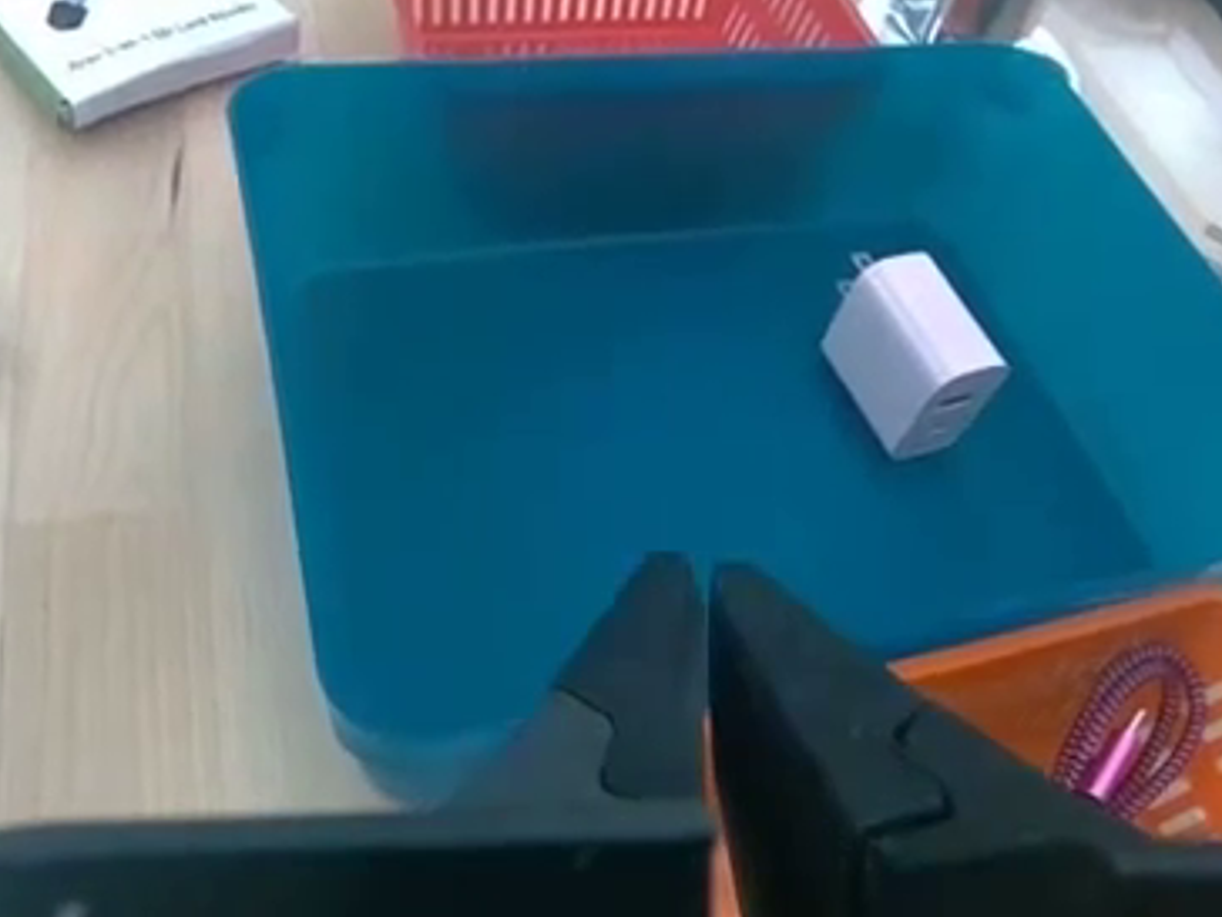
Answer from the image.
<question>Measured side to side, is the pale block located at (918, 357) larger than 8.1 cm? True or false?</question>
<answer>false</answer>
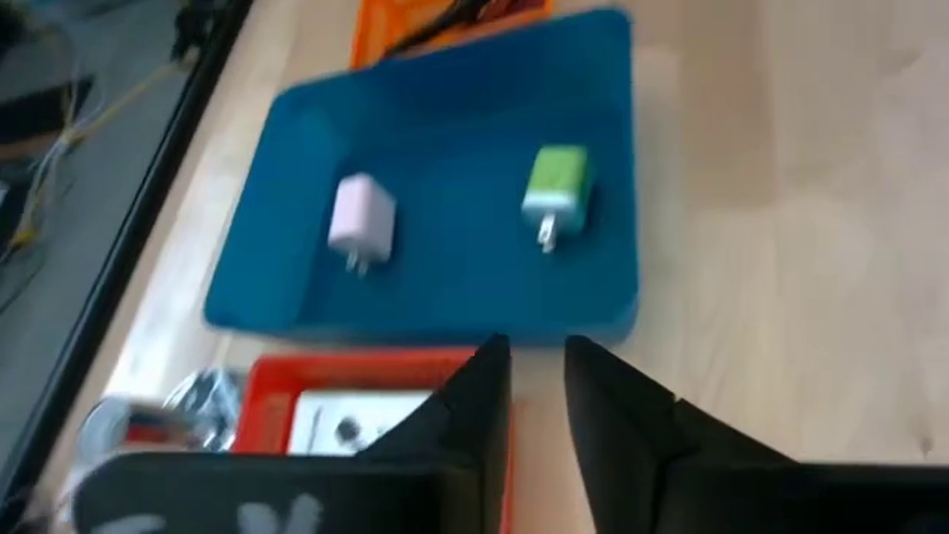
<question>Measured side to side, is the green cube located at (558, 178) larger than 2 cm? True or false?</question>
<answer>true</answer>
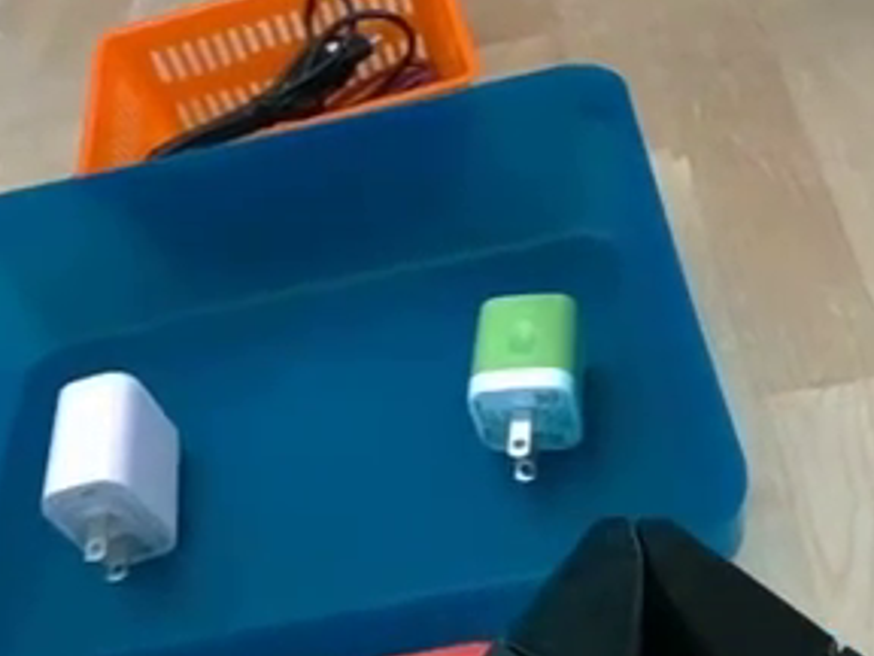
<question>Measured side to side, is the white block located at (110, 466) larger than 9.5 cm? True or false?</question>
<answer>false</answer>
